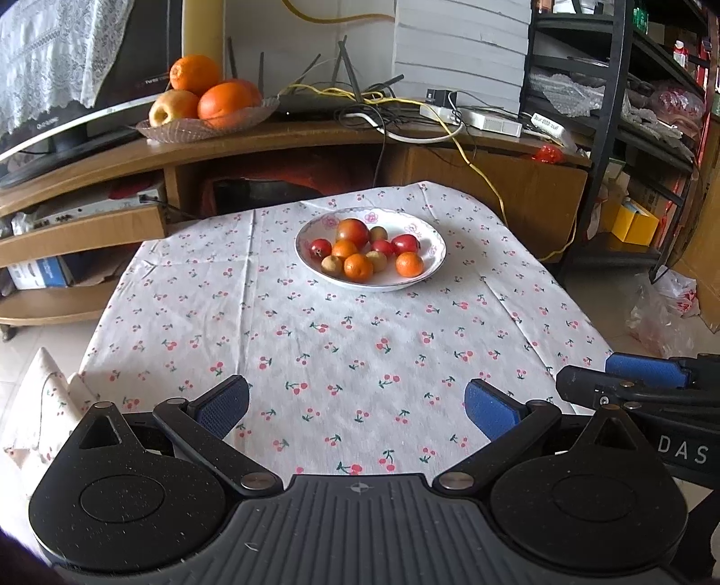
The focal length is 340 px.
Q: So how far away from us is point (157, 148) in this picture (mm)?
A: 428 mm.
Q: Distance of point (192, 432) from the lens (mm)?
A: 76 mm.
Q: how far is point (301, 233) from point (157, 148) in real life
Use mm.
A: 301 mm.
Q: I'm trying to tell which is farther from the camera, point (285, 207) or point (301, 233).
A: Point (285, 207).
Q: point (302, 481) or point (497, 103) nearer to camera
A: Point (302, 481).
